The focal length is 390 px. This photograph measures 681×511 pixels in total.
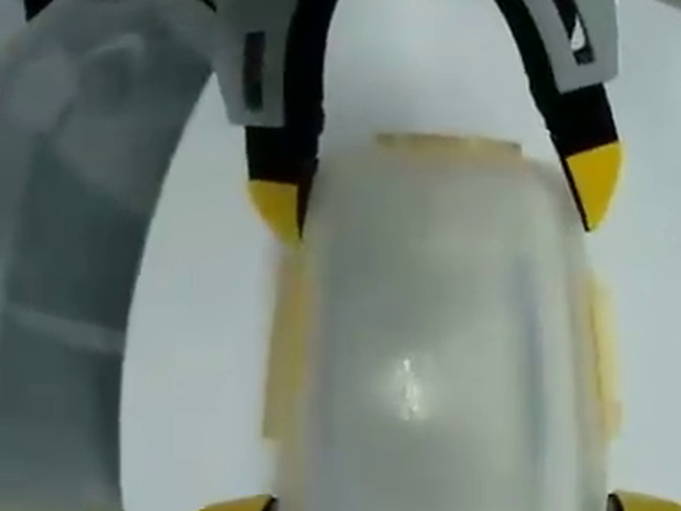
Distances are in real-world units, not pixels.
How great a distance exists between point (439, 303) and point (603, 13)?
13.4cm

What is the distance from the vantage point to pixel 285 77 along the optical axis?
111mm

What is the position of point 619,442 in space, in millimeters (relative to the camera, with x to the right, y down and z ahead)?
(142, 96, 145)

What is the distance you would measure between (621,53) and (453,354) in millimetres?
390

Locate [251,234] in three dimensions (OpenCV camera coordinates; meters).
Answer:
(-0.055, -0.014, 0.232)

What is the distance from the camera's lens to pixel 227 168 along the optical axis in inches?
10.28

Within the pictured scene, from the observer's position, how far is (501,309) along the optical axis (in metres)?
0.163

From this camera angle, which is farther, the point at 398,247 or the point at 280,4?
the point at 398,247

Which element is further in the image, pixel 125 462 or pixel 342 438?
pixel 125 462

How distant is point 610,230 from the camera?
0.660ft

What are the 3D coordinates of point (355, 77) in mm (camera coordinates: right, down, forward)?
(4, -144, 290)

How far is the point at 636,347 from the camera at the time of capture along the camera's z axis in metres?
0.166

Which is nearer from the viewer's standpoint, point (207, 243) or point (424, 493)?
point (424, 493)

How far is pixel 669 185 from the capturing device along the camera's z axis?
0.213 meters

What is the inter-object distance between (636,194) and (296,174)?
23.1 cm

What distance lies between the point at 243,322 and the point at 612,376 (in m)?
0.205

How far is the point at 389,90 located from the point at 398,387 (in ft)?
0.724

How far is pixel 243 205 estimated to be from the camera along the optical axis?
0.243 m

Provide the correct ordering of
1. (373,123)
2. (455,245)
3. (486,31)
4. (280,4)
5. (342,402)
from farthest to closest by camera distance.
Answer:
(486,31) > (373,123) > (455,245) > (342,402) > (280,4)

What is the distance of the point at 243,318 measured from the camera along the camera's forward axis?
0.209m

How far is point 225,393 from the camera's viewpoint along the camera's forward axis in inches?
7.54

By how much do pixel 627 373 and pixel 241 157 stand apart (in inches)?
11.06

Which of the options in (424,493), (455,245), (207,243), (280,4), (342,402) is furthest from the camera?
(207,243)
